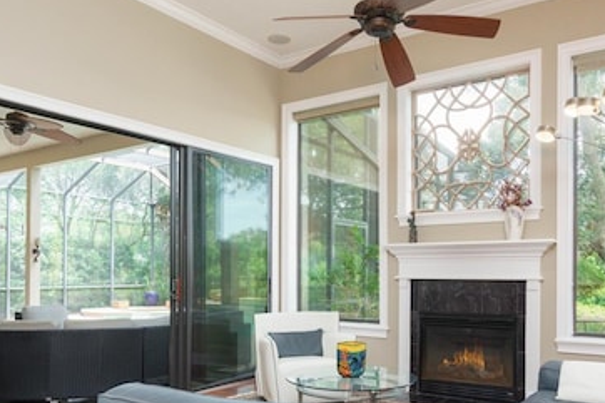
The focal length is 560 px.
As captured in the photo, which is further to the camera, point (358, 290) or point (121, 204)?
point (121, 204)

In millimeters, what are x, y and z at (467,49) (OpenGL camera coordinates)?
(1438, 1313, -4916)

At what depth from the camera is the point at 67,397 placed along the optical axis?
4.31 meters

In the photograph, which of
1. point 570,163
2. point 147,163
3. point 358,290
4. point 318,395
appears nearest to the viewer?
point 318,395

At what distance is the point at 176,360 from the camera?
191 inches

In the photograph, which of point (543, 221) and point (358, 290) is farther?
point (358, 290)

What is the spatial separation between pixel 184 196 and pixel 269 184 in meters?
1.13

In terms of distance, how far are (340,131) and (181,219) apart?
1869mm

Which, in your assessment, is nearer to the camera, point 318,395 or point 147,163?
point 318,395

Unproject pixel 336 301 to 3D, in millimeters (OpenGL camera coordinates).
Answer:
(351, -1016, -5593)

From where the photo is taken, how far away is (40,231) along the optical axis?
9152 mm

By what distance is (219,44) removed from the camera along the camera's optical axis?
216 inches

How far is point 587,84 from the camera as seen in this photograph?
4403 mm

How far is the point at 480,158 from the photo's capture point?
16.0 feet

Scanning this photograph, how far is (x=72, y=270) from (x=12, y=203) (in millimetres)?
1903

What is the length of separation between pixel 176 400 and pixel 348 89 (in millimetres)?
4490

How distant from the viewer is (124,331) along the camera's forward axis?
463 cm

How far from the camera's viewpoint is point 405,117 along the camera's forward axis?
5276 mm

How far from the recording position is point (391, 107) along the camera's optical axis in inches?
210

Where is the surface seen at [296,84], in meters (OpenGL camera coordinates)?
(-0.05, 1.22, -6.04)

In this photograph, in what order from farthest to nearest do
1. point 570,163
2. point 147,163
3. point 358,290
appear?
point 147,163 > point 358,290 > point 570,163

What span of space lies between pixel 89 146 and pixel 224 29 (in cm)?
338

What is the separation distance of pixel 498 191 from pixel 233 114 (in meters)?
2.60
